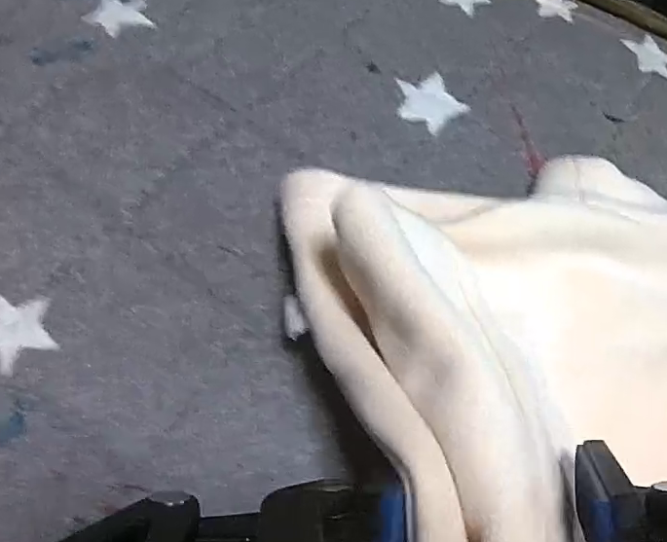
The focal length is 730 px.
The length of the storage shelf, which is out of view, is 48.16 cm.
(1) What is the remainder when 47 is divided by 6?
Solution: The remainder when 47 is divided by 6 is 5.
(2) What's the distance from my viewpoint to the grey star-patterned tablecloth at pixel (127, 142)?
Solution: roughly 21.7 centimeters
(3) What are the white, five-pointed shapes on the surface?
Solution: Stars
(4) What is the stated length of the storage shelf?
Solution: The stated length of the storage shelf is 48.16 cm.
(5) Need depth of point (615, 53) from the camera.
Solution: roughly 28.9 centimeters
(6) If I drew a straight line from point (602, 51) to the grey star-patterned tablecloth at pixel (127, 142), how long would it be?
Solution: roughly 20.1 centimeters
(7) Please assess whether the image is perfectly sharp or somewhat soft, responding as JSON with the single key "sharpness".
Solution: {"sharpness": "somewhat soft"}
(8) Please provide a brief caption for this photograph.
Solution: Folded cream fabric near a robotic gripper
